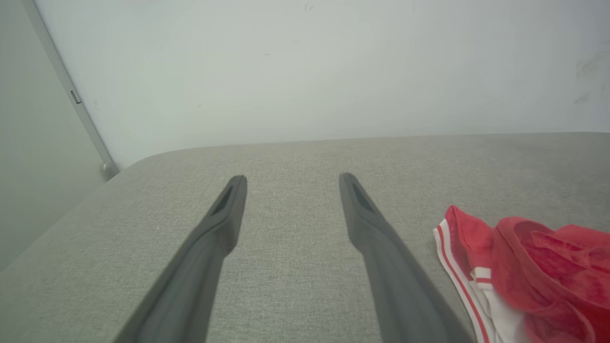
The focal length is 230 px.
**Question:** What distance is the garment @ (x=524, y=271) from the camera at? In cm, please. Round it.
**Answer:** 15 centimetres.

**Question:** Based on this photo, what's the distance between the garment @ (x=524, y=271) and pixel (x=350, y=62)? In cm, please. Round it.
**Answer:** 54 centimetres

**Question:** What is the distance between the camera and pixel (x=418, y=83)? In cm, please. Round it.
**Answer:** I'd estimate 60 centimetres.

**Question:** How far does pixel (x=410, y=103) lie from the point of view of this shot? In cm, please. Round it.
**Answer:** The camera is 62 centimetres from pixel (x=410, y=103).

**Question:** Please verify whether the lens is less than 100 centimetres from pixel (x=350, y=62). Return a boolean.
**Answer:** true

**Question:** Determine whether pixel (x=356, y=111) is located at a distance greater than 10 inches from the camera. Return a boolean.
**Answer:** true

